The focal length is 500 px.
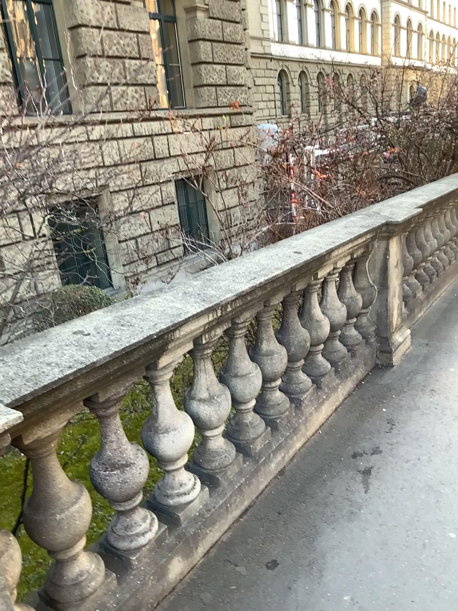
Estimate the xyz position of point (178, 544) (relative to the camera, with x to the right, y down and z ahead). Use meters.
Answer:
(-0.19, 0.94, 1.92)

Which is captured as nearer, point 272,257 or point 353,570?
point 353,570

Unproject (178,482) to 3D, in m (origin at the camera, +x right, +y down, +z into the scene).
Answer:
(-0.19, 0.73, 2.00)

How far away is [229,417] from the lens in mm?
2361

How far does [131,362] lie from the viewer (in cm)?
159

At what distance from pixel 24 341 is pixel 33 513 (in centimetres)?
52

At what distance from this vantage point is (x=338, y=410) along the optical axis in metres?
3.05

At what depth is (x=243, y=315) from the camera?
2195 millimetres

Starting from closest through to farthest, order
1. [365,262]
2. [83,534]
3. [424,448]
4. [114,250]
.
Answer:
[83,534], [114,250], [424,448], [365,262]

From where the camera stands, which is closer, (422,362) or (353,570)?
(353,570)

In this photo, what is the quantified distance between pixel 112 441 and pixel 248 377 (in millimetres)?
857

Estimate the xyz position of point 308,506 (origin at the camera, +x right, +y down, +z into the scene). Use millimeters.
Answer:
(358, 929, 2264)

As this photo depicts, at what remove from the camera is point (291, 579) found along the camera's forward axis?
6.18ft

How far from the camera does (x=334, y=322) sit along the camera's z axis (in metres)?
3.12

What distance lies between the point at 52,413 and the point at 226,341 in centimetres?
95

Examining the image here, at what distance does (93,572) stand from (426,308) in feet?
12.2

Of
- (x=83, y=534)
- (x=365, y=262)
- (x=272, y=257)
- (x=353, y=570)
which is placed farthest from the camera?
(x=365, y=262)

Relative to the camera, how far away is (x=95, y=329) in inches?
61.3

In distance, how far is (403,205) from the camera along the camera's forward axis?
141 inches

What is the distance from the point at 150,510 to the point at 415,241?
11.1ft

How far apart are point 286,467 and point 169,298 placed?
1.23 meters

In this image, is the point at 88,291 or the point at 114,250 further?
the point at 114,250

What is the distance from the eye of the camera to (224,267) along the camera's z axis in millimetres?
2223
